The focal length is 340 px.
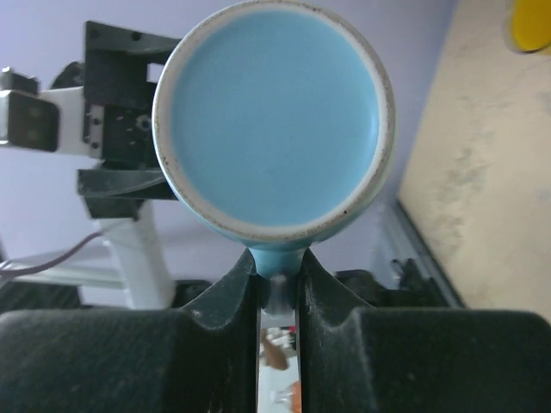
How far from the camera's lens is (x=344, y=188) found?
82 mm

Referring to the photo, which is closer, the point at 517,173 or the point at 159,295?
the point at 517,173

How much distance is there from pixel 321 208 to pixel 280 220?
11 millimetres

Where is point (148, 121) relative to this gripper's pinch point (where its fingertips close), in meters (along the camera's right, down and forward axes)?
(-0.116, -0.095, 0.148)

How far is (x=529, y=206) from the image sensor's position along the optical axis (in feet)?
1.165

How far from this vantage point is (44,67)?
0.625 metres

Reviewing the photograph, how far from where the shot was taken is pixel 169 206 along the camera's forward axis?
782 mm

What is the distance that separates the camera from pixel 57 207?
0.781 metres

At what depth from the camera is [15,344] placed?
1.29 inches

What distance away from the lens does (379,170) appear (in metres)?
0.081

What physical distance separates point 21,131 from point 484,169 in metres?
0.497

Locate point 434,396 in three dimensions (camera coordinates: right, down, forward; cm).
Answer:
(1.4, 1.6, 3.0)

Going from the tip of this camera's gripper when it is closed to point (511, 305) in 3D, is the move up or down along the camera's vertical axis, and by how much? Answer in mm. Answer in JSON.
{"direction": "down", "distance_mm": 87}

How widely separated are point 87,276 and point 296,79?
948 millimetres

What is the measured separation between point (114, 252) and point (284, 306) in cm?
38.6

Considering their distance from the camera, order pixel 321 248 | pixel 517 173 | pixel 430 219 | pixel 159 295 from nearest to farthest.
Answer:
pixel 517 173 < pixel 159 295 < pixel 430 219 < pixel 321 248

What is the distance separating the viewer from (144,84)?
0.290 m

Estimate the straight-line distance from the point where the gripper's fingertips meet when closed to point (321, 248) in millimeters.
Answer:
710

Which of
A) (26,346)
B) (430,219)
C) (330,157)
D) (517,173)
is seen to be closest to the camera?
(26,346)

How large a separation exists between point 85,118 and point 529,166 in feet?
1.447

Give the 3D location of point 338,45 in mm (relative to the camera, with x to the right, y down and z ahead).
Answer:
(15, -42, 85)

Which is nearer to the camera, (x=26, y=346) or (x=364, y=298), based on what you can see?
(x=26, y=346)

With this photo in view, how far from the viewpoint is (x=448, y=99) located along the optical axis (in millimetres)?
544

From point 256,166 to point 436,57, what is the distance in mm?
650

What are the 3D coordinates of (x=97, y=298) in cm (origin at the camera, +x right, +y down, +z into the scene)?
(-62.3, 29.6, 113.7)

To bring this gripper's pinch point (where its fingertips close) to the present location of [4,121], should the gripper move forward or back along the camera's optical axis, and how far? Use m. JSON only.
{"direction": "forward", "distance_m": 0.092}
